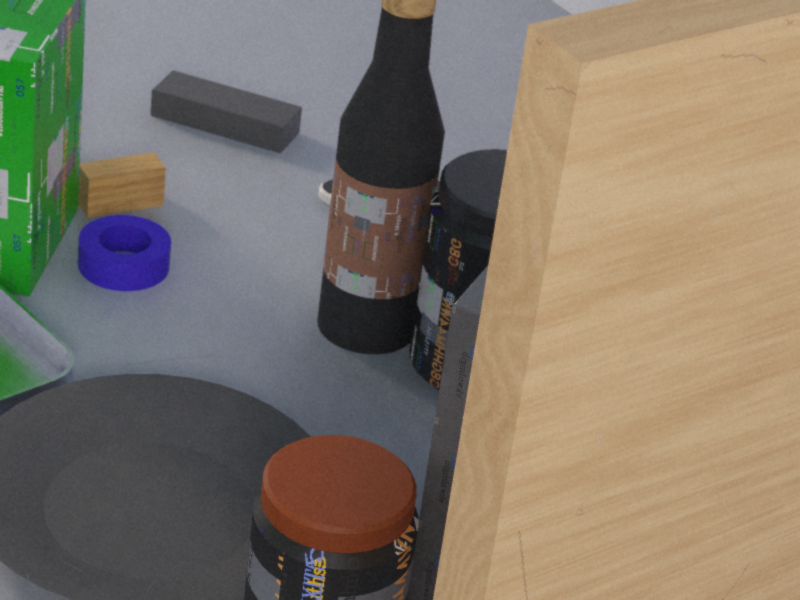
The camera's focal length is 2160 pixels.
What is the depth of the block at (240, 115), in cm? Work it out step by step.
True span ≈ 10.4 cm
Opposite edges: (152, 90), (299, 132)
Apparent span = √((299 − 152)² + (132 − 90)²) = 153 px
Depth = focal length × true span / apparent span = 2160 × 10.4 / 153 = 146.8 cm
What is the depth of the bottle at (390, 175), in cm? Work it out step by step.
True span ≈ 5.9 cm
Opposite edges: (334, 169), (437, 181)
Apparent span = √((437 − 334)² + (181 − 169)²) = 104 px
Depth = focal length × true span / apparent span = 2160 × 5.9 / 104 = 122.5 cm
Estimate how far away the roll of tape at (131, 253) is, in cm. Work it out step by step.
True span ≈ 5.5 cm
Opposite edges: (78, 253), (170, 253)
Apparent span = 170 − 78 = 92 px
Depth = focal length × true span / apparent span = 2160 × 5.5 / 92 = 129.1 cm
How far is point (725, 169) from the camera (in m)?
0.530
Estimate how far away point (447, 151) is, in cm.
148.3
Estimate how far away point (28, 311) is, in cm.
123.4
